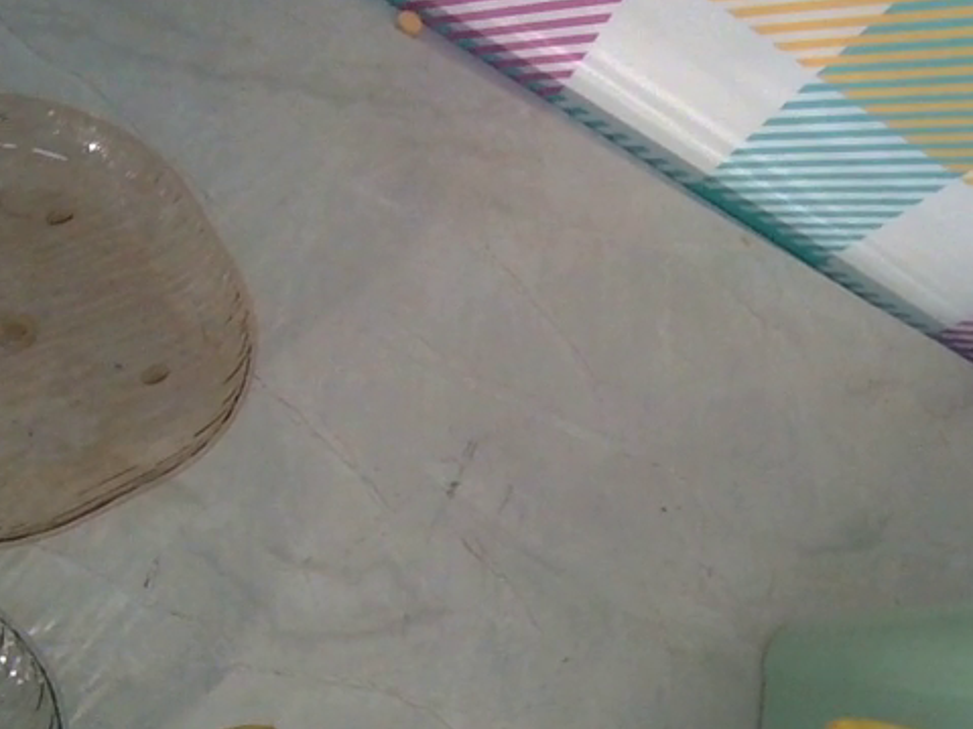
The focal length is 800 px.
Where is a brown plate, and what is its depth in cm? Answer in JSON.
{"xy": [49, 319], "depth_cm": 27.6}
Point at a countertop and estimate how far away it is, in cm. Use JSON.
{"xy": [577, 484], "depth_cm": 34.7}
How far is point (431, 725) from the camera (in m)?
0.301
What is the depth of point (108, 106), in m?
0.301
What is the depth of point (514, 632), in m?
0.322
